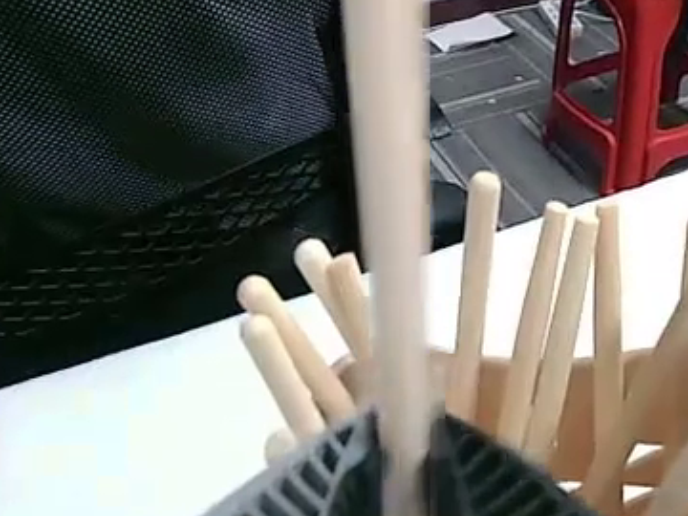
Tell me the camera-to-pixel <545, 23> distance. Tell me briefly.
It's 189.9 centimetres away.
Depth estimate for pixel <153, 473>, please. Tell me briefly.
Estimated at 29.2 centimetres.
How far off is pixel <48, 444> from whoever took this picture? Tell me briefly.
Maybe 30.3 centimetres.
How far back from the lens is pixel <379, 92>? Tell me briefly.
Approximately 9.9 centimetres.
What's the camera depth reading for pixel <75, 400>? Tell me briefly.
Roughly 31.3 centimetres from the viewpoint.
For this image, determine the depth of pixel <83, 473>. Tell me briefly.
It's about 29.5 centimetres away.
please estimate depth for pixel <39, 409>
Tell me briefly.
Maybe 31.2 centimetres.
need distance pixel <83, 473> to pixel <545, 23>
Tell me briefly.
I get 178.9 centimetres.
